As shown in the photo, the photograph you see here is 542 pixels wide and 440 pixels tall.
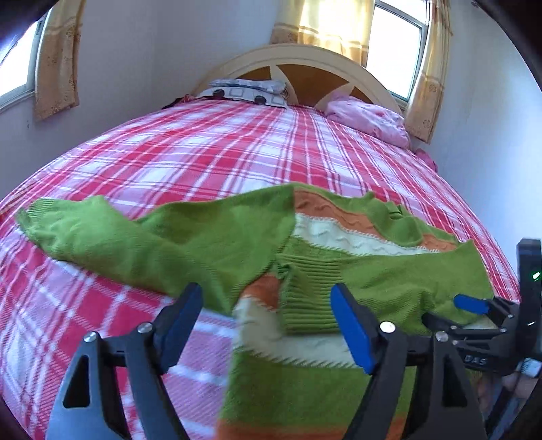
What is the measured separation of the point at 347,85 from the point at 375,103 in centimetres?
26.9

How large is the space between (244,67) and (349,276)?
1718 millimetres

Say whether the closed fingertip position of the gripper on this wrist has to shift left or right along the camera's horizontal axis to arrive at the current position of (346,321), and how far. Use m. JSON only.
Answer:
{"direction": "right", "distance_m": 0.039}

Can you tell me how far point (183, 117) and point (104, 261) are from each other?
686 millimetres

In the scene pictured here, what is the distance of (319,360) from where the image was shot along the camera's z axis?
0.123m

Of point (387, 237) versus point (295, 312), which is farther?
point (387, 237)

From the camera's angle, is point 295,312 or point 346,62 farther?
point 346,62

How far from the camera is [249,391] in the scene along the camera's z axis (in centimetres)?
9.7

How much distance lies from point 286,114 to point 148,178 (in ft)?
2.828

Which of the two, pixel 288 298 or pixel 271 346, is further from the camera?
pixel 288 298

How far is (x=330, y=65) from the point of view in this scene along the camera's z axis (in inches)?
44.48

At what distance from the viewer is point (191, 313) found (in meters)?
0.089

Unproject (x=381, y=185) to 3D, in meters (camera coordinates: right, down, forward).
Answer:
(0.260, -0.102, 0.403)

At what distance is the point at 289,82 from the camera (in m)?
1.288

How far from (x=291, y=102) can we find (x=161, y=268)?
1.636m

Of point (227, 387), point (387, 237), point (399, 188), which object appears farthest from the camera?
point (399, 188)

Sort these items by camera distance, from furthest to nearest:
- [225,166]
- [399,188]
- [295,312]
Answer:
[399,188] > [225,166] > [295,312]

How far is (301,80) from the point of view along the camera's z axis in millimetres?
1258

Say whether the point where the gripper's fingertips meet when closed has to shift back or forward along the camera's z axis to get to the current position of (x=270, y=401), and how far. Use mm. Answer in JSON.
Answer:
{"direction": "back", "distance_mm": 34}

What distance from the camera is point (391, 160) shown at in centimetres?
61.0

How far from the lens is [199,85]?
136.6 centimetres

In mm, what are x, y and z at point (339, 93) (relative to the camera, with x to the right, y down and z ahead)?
(573, -1055, 1264)

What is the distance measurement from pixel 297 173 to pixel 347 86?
1.441m

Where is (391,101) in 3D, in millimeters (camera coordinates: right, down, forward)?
(1004, -1026, 1175)

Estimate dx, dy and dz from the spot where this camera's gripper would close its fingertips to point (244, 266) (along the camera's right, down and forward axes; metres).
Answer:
(-0.017, -0.004, 0.047)

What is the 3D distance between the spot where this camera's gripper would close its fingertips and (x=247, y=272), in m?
0.043

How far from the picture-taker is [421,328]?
0.463ft
